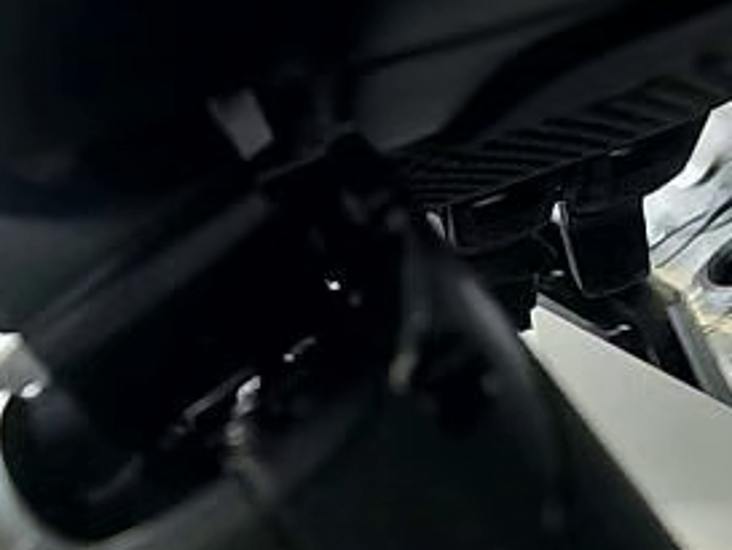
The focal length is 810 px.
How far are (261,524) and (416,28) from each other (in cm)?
4.2

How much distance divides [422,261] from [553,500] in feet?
0.073

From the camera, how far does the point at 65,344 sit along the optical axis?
0.068m

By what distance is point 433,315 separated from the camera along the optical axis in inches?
2.70

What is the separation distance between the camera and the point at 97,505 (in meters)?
0.068

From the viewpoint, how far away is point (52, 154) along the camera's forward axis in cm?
6.3

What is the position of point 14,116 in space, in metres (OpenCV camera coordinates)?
(-0.027, -0.012, 0.060)

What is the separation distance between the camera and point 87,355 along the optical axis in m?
0.069

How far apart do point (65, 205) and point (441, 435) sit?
0.038 metres

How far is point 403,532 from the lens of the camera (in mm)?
67

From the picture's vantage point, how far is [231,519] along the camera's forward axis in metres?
0.066

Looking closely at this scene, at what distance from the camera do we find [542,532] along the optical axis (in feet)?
0.224

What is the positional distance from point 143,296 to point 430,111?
3.2 cm

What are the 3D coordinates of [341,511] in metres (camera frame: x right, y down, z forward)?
(-0.002, 0.019, 0.067)

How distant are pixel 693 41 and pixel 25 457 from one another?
72 millimetres

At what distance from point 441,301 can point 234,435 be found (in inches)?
0.83

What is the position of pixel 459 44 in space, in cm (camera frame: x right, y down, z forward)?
(0.7, -1.9, 6.8)

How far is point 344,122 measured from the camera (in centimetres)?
7.1
